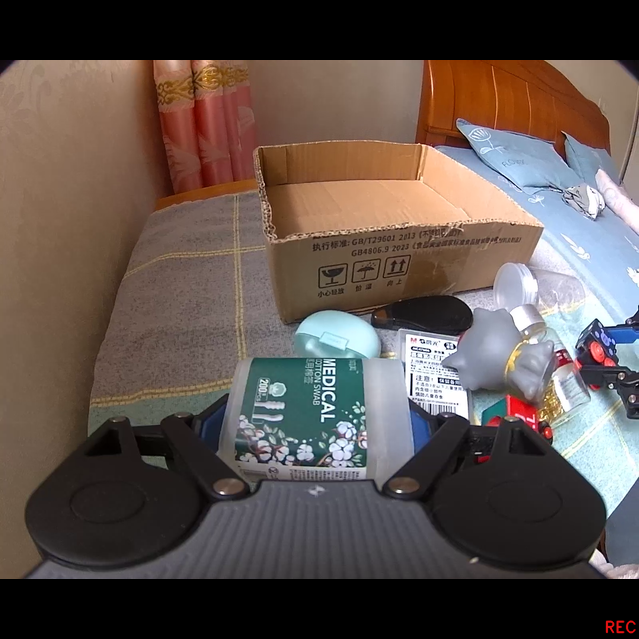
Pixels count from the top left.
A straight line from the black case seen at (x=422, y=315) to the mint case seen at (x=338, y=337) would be seventy-six millimetres long.
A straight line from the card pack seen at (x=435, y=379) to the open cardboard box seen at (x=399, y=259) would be eighty-seven millimetres long.
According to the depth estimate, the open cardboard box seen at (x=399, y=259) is two hundred two millimetres from the camera.
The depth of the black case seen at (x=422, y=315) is two hundred twenty-three millimetres.
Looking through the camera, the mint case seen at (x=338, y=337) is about one hundred ninety-seven millimetres away.
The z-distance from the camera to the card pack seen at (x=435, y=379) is one hundred eighty-eight millimetres.
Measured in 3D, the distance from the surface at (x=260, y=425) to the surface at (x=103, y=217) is three hundred twenty-seven millimetres.
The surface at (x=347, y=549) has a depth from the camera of forty-two millimetres.
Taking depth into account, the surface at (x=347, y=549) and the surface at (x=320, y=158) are four hundred sixteen millimetres apart.
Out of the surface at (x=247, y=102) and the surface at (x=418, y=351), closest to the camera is the surface at (x=418, y=351).
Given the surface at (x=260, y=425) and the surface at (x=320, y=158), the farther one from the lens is the surface at (x=320, y=158).
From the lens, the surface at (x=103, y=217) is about two hundred seventy millimetres away.
